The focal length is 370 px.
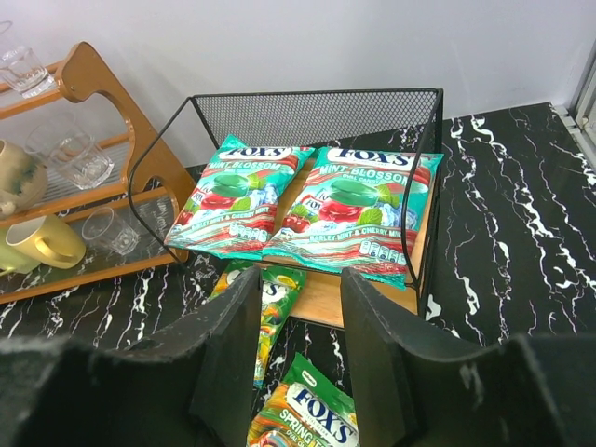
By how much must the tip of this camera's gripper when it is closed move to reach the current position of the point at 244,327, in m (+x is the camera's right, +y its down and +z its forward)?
(-0.015, 0.009, -0.045)

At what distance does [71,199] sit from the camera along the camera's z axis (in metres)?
0.540

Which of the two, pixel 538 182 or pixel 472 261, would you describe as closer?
pixel 472 261

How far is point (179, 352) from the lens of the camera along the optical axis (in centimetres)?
6.3

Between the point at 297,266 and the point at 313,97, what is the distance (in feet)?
0.587

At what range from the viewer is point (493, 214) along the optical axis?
0.518 metres

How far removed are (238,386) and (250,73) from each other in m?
0.581

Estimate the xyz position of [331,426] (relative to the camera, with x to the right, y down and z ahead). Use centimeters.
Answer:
(3.3, 21.6, 39.3)

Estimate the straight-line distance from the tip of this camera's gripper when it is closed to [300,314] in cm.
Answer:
35.5

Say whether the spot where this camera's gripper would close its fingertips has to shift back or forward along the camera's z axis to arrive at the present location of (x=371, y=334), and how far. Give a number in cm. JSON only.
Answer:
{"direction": "back", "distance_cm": 6.7}

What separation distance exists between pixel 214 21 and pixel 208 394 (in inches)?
22.74

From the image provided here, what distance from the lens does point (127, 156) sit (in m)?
0.538

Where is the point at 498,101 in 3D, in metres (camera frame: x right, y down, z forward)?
(0.340, -0.217, 0.624)

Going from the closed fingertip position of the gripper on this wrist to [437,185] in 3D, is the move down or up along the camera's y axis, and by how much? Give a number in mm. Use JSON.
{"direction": "up", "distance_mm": 64}

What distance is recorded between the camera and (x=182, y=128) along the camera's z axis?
0.691 meters

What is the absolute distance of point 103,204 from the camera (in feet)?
2.527

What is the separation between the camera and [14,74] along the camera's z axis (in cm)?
45.8

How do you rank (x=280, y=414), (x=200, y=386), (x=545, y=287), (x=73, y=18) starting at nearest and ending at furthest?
(x=200, y=386)
(x=280, y=414)
(x=545, y=287)
(x=73, y=18)

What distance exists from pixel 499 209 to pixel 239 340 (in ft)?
1.714

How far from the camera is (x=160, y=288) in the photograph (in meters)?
0.600

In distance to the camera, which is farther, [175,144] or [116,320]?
[175,144]

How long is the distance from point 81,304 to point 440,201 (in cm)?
62.1

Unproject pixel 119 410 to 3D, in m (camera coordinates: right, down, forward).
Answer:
(-0.021, 0.022, 0.043)

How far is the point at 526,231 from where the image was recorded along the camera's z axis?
49.0 cm

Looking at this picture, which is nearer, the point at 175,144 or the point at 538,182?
the point at 538,182

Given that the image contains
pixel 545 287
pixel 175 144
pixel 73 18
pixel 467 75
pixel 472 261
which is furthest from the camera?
pixel 175 144

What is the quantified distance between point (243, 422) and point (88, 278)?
2.088 ft
